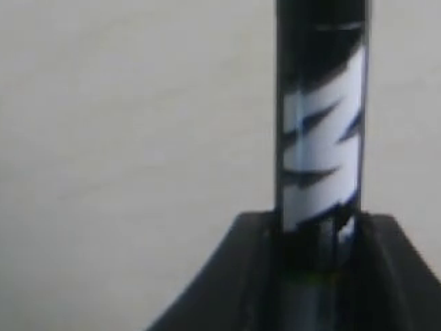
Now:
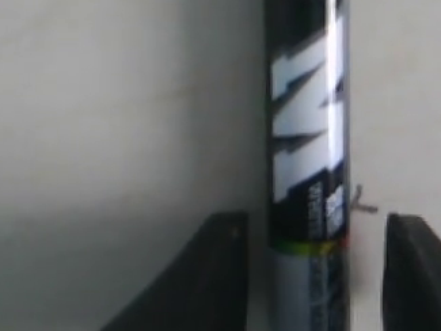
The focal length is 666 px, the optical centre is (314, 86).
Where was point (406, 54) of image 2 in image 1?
hidden
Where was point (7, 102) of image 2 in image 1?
[34, 108]
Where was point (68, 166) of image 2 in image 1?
[80, 151]
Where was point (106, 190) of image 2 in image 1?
[108, 167]
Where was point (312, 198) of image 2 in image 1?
moved
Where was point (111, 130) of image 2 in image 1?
[109, 123]
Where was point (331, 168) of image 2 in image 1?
moved
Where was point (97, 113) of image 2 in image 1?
[98, 111]
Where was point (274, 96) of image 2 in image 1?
moved
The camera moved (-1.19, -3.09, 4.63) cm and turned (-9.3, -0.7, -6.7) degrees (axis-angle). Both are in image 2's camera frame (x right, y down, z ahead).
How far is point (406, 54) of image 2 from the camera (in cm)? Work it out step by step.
In image 1: hidden, so can't triangulate
Estimated depth: about 12.1 cm
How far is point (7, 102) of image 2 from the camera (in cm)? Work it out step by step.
In image 1: (34, 108)
Lens distortion: small
Without the rotation = (34, 108) rotated by (9.3, 0.7, 6.7) degrees = (46, -33)
Disparity in y = -33 - 102 = -135 px
Pixels from centre = -33 - 86 = -119 px
Depth = (focal length * move down - pixels from centre * move ahead) / disparity = (666 * (-3.09) - (-119) * 4.63) / (-135) = (-2057.94 - (-550.97)) / (-135) = -1506.97 / (-135) = 11.2 cm
